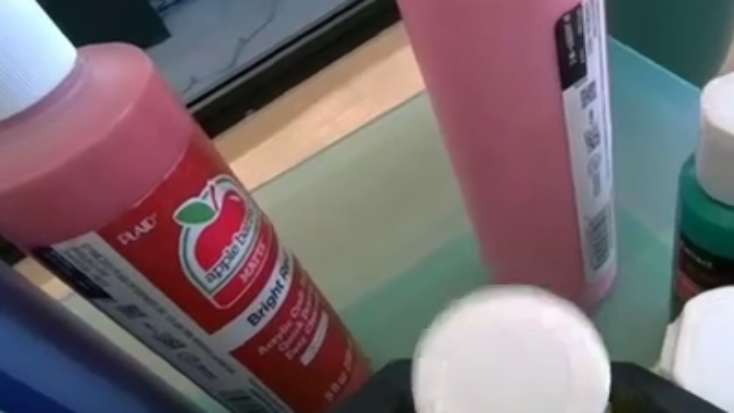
<question>To fix the centring error on the tall pink bottle near x=516, y=96, should the camera be rotated left or right?</question>
<answer>right</answer>
<question>If the photo is rotated 180 degrees, on which side of the tall red bottle near x=156, y=223 does the tall pink bottle near x=516, y=96 appear, right or left?</question>
<answer>left</answer>
<question>If someone wants to set a spoon beside the tall red bottle near x=156, y=223 on the side opposite the gripper, which side, right or left, in the camera's view should they use?</question>
<answer>left</answer>
<question>Suppose the gripper picks items starting from the bottom of the frame and working up. Which of the tall pink bottle near x=516, y=96 or the tall red bottle near x=156, y=223 does it pick second?</question>
<answer>the tall pink bottle</answer>
<question>If the picture were mirrored top-to-bottom, would the tall red bottle near x=156, y=223 then sit nearer the bottom edge than the tall pink bottle near x=516, y=96?</question>
<answer>no</answer>
